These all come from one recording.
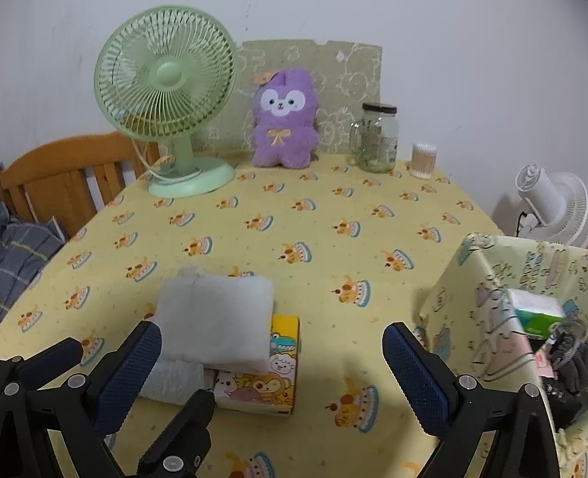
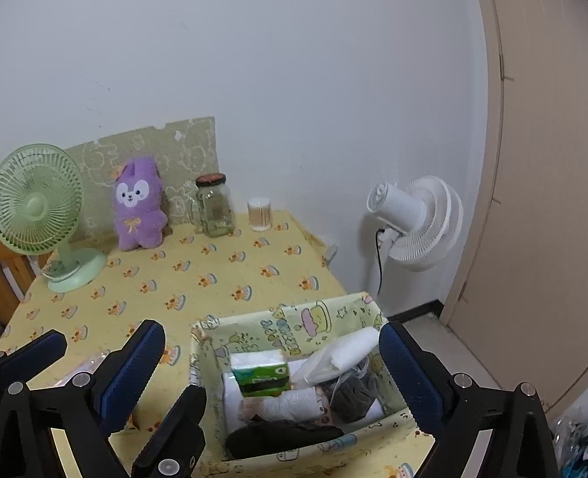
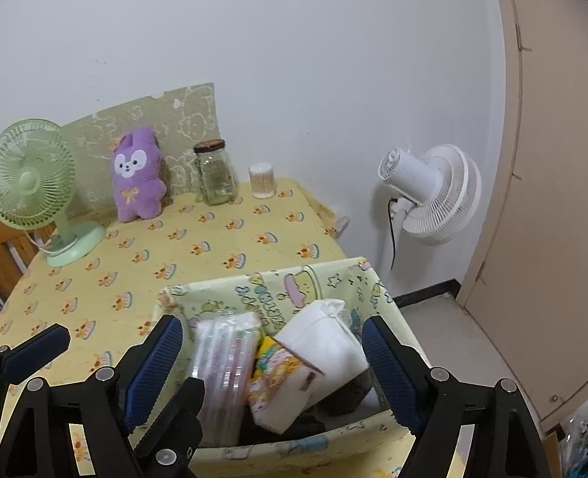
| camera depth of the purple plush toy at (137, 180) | 51.5 cm |
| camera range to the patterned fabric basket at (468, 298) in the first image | 13.7 cm |
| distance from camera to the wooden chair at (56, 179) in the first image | 61.5 cm |
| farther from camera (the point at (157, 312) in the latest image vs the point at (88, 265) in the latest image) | the point at (88, 265) in the latest image |
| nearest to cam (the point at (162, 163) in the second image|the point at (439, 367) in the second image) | the point at (439, 367) in the second image |
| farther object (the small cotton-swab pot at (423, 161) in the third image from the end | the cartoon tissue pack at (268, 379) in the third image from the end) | the small cotton-swab pot |
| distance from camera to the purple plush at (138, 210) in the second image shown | 53.6 cm |
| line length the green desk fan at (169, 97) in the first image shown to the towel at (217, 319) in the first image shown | 31.0 cm |
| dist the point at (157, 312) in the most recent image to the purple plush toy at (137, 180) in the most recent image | 44.3 cm |
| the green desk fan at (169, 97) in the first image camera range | 30.3 cm |
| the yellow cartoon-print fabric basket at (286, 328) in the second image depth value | 27.4 cm |
